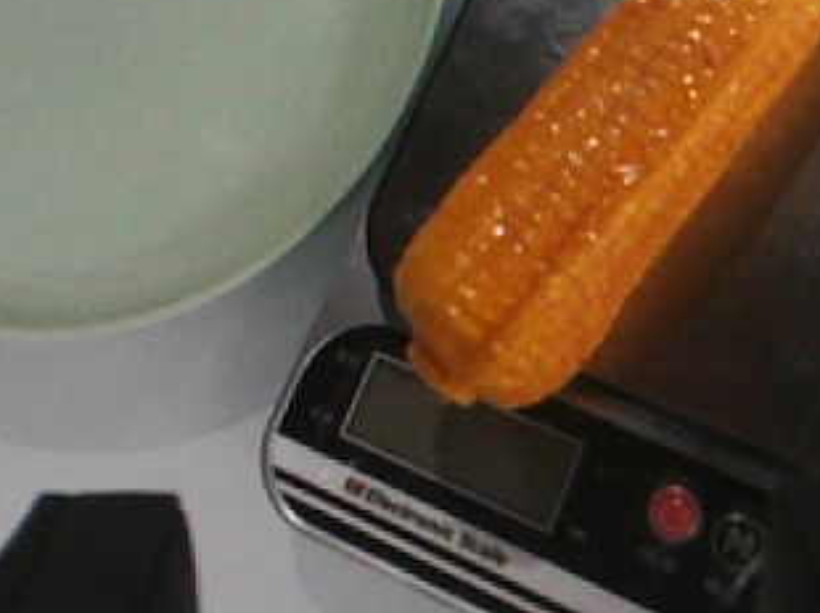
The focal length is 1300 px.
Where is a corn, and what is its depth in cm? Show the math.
Pixel: (535, 249)
Edge pixels: (562, 67), (712, 184)
Size in the image = sqrt((712 - 562)^2 + (184 - 67)^2) = 190 px
Actual size: about 3.9 cm
Depth = focal length * actual size / size in the image = 1300 * 3.9 / 190 = 26.7 cm
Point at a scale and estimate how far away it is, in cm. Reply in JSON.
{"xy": [816, 328], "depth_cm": 27.5}
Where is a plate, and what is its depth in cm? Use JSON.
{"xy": [104, 3], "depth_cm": 37.0}
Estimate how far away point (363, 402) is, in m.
0.306
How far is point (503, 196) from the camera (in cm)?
25.7
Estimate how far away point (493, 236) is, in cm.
25.5
